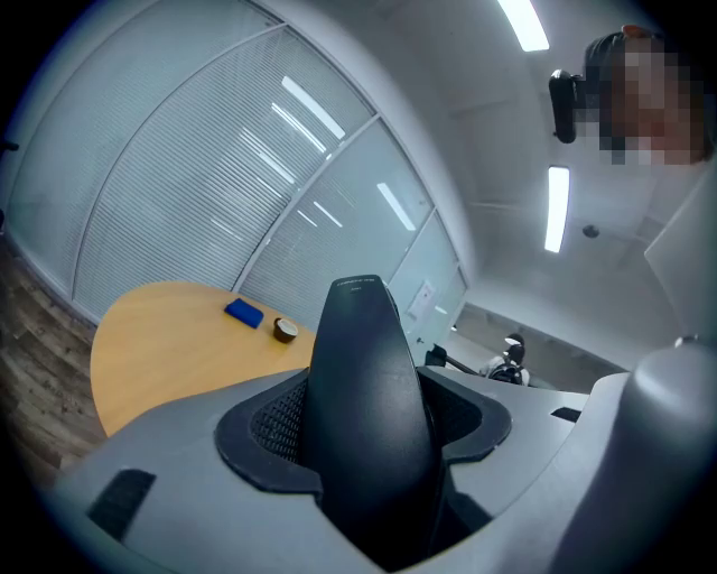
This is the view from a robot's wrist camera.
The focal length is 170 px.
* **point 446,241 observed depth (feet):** 6.5
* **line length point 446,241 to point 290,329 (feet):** 6.8
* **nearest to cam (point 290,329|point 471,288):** point 290,329
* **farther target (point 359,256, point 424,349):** point 424,349
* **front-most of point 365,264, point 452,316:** point 365,264
